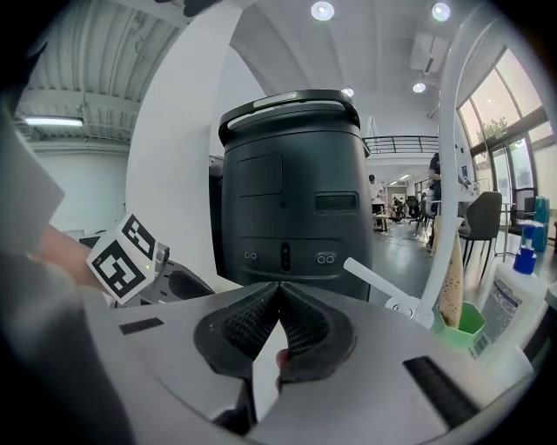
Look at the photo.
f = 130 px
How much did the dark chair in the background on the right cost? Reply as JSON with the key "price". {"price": "can't tell from the photo"}
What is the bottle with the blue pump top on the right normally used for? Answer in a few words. Dispensing liquid, such as soap
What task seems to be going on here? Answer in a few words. Possibly handling or cleaning items at a sink
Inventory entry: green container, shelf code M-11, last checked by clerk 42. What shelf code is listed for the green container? The shelf code listed for the green container is M-11.
Tell me how much more distant point (227, 184) is than the tall dark machine seen at (291, 182). Use m. 0.083
